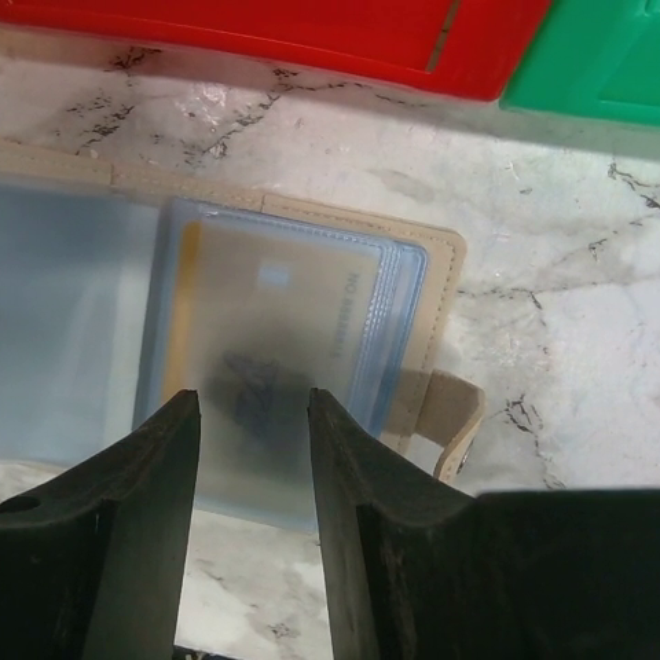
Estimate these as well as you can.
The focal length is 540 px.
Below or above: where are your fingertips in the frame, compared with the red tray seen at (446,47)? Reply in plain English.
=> The fingertips appear below the red tray seen at (446,47) in the frame.
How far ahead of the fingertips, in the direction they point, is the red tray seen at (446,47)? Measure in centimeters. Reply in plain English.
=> 2.6 cm from the fingertips.
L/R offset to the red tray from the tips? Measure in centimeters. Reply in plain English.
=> Something like 3.9 cm right.
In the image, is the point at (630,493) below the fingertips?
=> Yes.
